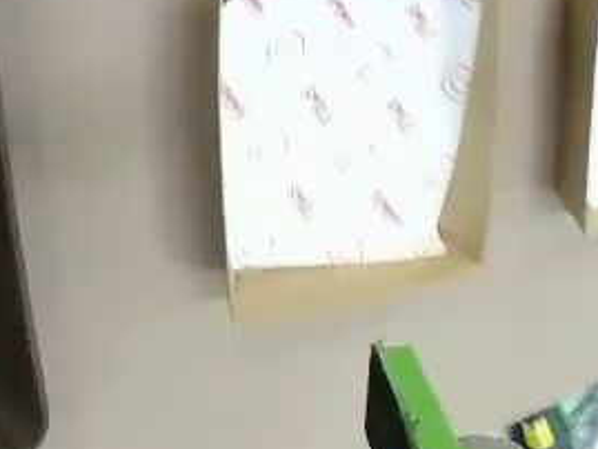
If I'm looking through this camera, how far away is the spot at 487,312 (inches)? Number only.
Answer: 17.9
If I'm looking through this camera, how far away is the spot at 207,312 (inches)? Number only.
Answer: 14.3
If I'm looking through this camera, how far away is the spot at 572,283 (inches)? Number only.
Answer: 19.0
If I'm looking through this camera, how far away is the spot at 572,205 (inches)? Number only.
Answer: 16.8
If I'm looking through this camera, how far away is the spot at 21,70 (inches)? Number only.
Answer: 11.2
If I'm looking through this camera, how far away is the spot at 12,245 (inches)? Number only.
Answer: 11.0
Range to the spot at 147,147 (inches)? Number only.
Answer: 12.6
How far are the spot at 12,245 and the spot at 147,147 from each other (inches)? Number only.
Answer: 2.8
